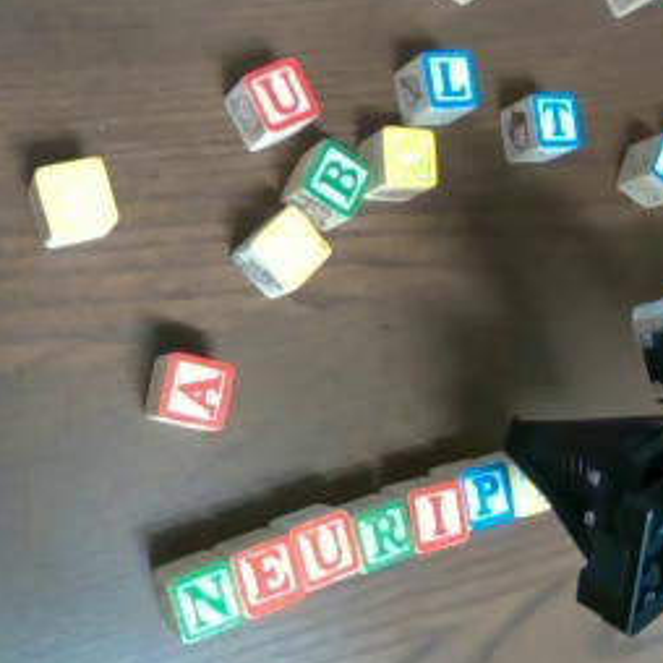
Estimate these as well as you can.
(1) right or left: where does the yellow cube at (71,197) have to go to get to the blue-faced cube at (437,90)?
Solution: right
(2) Is the width of the blue-faced cube at (437,90) larger than 88 mm? Yes or no?
Solution: No
(3) Fingers open to 20 mm. Is the yellow cube at (71,197) too wide for them? Yes or no?
Solution: Yes
(4) in the photo, does the yellow cube at (71,197) have to go down or up to get to the blue-faced cube at (437,90)?
Solution: up
